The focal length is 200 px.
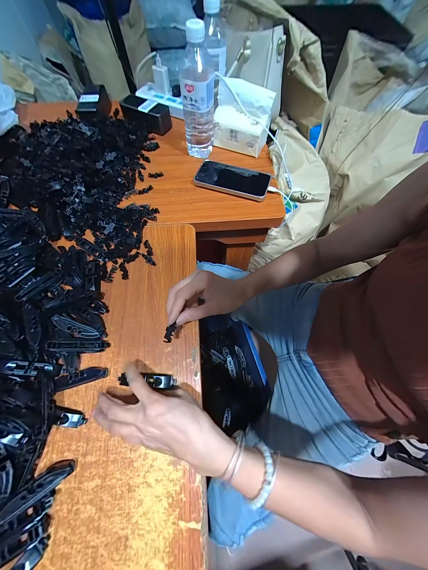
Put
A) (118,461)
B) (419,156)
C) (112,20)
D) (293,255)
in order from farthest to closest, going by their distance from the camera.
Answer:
(112,20), (419,156), (293,255), (118,461)

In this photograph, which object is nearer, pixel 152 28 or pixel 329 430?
pixel 329 430

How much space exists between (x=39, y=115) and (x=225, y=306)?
2.529 feet

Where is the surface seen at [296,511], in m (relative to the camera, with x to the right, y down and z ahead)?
(0.088, 0.243, 0.216)

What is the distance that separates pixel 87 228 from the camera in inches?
16.18

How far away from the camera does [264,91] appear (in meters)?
0.441

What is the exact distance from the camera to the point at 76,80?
112.5cm

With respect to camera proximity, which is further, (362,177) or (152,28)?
(152,28)

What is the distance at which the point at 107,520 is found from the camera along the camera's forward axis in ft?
0.800

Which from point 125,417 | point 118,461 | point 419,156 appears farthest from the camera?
point 419,156

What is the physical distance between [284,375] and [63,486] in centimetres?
40.0

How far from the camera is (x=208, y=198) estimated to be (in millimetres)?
458

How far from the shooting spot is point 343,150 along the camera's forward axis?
30.55 inches

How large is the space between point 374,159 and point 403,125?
5.35 inches

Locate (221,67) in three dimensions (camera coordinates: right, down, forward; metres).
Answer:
(0.018, -0.497, 0.460)

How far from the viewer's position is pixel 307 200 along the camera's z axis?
0.616m

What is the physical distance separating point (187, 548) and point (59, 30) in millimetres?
2327

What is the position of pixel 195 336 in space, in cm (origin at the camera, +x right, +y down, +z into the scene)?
(-3.0, 8.6, 33.2)

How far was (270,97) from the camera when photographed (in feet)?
1.462

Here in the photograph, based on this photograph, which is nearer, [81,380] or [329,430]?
[81,380]

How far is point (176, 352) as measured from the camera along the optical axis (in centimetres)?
32.3

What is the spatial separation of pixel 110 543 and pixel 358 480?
0.304 meters

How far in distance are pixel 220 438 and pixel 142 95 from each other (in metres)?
0.808
